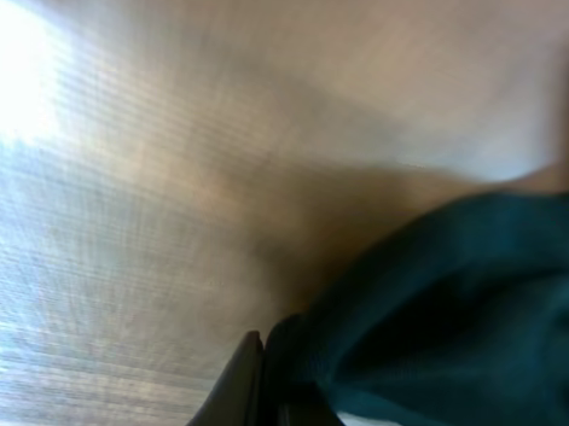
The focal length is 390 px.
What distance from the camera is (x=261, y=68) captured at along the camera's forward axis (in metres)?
0.128

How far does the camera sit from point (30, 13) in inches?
4.20

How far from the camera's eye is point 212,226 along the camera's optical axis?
13.4 centimetres

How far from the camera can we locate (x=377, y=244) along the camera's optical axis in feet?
0.504

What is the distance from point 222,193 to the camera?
0.435ft

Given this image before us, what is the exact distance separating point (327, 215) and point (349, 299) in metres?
0.032

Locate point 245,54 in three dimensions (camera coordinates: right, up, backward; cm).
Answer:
(-1.3, 5.1, -12.6)

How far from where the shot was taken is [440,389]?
0.167 m

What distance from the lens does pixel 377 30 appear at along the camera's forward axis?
0.137m

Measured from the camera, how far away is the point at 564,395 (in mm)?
193

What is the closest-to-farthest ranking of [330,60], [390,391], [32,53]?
[32,53], [330,60], [390,391]

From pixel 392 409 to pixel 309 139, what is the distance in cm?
11.5

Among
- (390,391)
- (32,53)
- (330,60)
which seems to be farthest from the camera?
(390,391)

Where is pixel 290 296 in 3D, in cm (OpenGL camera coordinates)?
(0.2, -3.1, -14.8)

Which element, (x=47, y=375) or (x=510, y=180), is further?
(x=510, y=180)

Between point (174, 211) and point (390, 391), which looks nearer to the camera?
point (174, 211)

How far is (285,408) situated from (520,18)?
0.544 feet

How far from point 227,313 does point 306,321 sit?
0.030 m

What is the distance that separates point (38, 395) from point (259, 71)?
0.131m

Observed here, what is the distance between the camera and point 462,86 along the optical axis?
5.93 inches

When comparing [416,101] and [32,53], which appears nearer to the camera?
[32,53]

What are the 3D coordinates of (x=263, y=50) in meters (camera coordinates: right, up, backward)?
(-0.007, 0.053, -0.127)

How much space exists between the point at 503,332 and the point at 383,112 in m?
0.107
